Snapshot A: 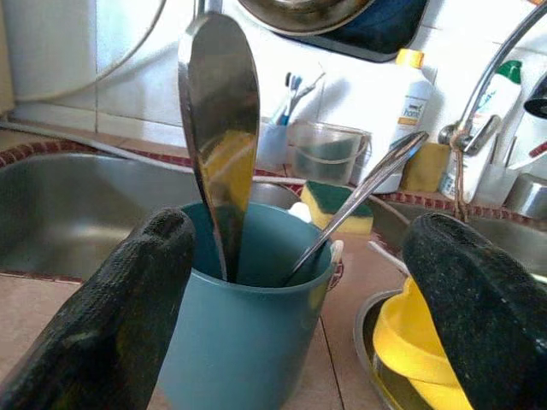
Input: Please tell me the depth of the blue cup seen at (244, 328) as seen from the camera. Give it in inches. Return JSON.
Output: {"estimate_in": 5.3}
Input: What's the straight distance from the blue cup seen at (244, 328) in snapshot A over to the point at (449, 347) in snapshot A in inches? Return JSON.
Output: {"estimate_in": 3.1}
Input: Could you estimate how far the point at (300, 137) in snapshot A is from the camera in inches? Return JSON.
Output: {"estimate_in": 20.7}
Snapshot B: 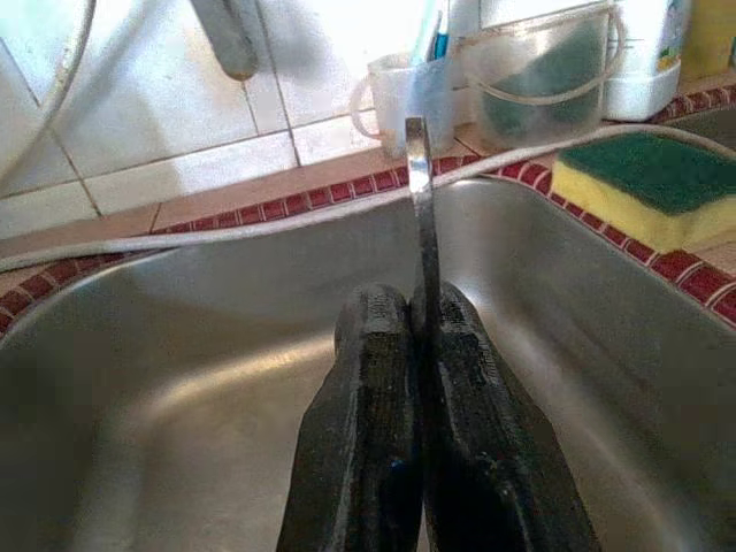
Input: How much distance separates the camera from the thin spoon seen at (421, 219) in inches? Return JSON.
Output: {"estimate_in": 2.7}
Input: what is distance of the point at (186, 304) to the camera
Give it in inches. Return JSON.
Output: {"estimate_in": 15.0}
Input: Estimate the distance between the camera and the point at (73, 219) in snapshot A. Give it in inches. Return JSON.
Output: {"estimate_in": 20.7}
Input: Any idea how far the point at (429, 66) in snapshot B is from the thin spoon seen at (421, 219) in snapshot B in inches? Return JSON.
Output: {"estimate_in": 13.0}
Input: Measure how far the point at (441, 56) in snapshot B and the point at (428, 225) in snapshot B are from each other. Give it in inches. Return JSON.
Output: {"estimate_in": 13.2}
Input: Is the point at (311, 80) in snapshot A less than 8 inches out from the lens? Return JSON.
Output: {"estimate": false}
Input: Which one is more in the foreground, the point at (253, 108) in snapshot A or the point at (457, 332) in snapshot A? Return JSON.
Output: {"estimate": "point at (457, 332) in snapshot A"}
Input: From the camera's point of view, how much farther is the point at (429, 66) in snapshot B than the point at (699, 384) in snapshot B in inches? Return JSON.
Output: {"estimate_in": 5.1}
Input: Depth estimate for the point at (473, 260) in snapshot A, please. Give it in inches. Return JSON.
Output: {"estimate_in": 2.8}
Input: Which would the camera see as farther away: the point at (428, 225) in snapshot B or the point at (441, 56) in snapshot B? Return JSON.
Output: {"estimate": "point at (441, 56) in snapshot B"}
